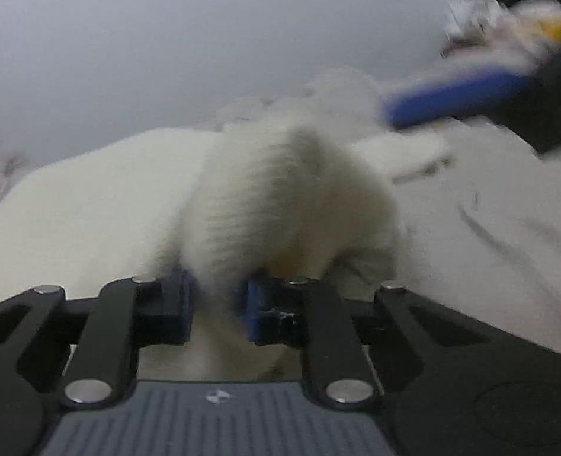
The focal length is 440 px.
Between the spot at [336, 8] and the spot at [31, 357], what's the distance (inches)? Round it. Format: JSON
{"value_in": 52}
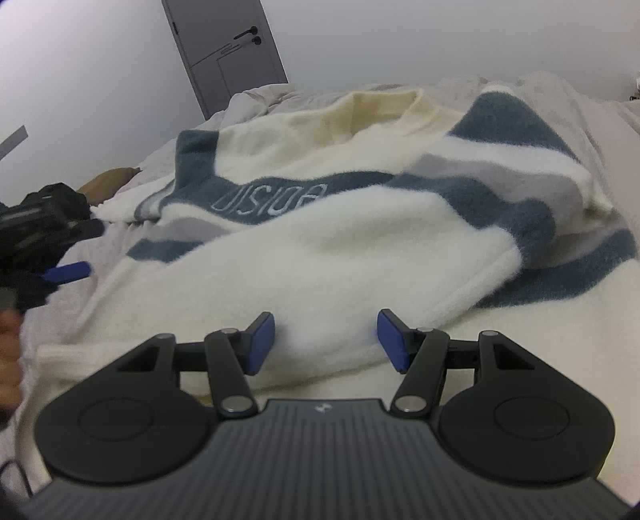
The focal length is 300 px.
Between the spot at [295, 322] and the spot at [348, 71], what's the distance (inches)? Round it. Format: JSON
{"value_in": 52}
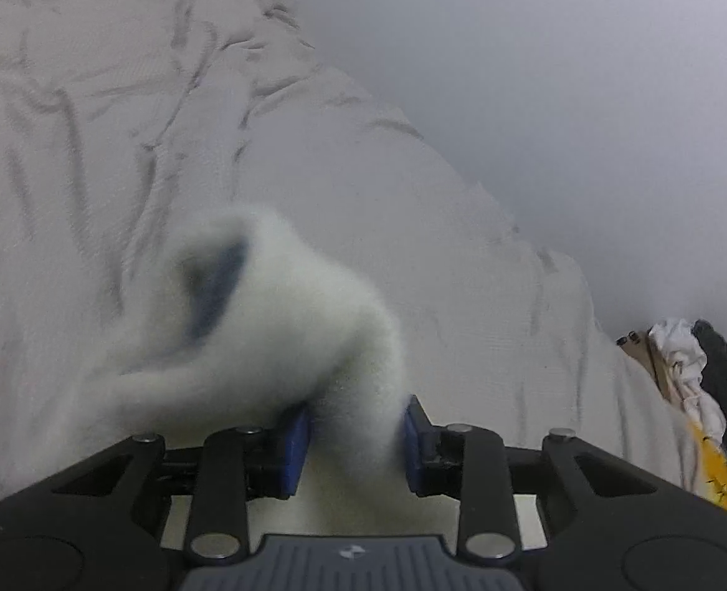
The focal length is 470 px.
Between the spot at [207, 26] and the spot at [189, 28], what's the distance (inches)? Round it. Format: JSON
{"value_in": 1}
